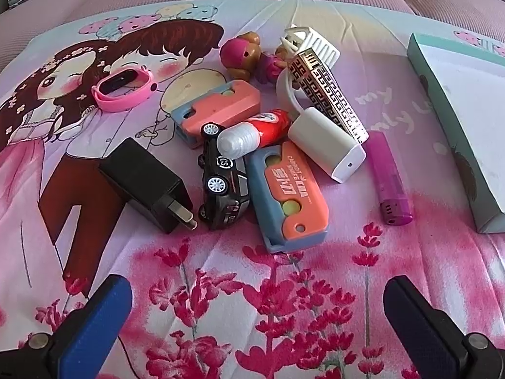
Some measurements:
where is the purple lighter relative to the camera? answer as x, y, z in millimetres, using x forward, y right, z down.
Answer:
[191, 93, -10]
xyz of the white adapter relative to the camera, in millimetres, axes x forward, y right, z down.
Answer:
[175, 43, -29]
Give me the signed offset of the orange-and-blue toy from the camera along each of the axes x forward, y right, z down, in millimetres.
Answer:
[174, 19, 0]
Locate the black toy car in 3D relative to the camera. Output x, y, z in millimetres, where the axes are x forward, y right, z down.
Answer:
[168, -18, -6]
position of the patterned gold bar wrt camera, x forward, y right, z down, units millimetres?
Answer:
[198, 49, -71]
